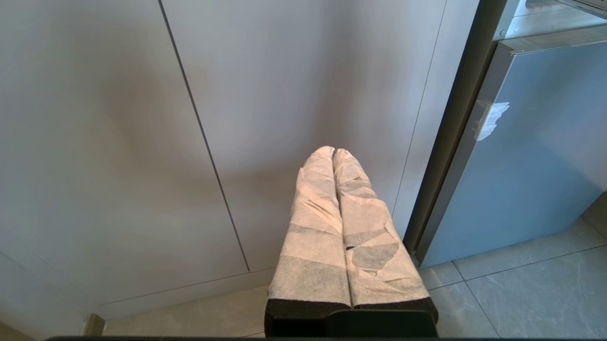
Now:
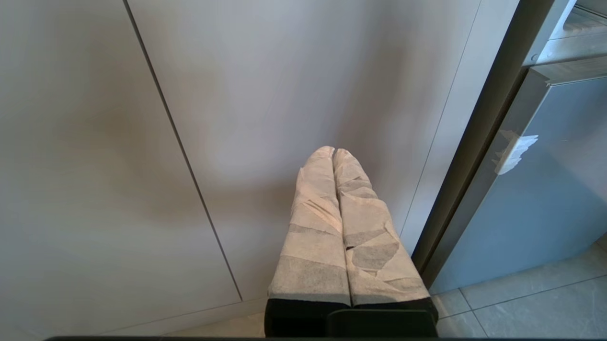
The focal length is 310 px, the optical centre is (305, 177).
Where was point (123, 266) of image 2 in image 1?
[143, 231]
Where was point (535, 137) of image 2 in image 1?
[507, 104]
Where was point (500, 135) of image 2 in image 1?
[477, 105]
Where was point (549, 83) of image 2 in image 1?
[513, 53]
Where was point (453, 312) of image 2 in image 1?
[447, 282]
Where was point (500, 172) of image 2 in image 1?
[478, 138]
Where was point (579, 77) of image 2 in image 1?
[540, 48]
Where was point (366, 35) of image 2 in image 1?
[351, 13]
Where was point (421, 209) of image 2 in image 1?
[412, 181]
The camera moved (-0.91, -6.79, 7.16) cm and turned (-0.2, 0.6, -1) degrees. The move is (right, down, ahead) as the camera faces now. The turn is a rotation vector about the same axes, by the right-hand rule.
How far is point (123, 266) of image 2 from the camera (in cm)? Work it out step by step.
Same point in image 1: (143, 231)
Lens distortion: small
Without the rotation = (143, 231) rotated by (0.2, -0.6, 1) degrees = (138, 227)
Disparity in y = 227 - 266 = -39 px
Pixels from centre = 227 - 177 = 50 px
Depth = (focal length × move down - pixels from centre × move ahead) / disparity = (310 × (-6.79) - 50 × 7.16) / (-39) = (-2104.9 - 358) / (-39) = -2462.9 / (-39) = 63.2 cm
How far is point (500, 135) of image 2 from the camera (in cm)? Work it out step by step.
Same point in image 1: (477, 105)
Lens distortion: small
Without the rotation = (477, 105) rotated by (0.2, -0.6, 1) degrees = (474, 107)
Disparity in y = 107 - 135 = -28 px
Pixels from centre = 107 - 177 = -70 px
Depth = (focal length × move down - pixels from centre × move ahead) / disparity = (310 × (-6.79) - (-70) × 7.16) / (-28) = (-2104.9 - (-501.2)) / (-28) = -1603.7 / (-28) = 57.3 cm
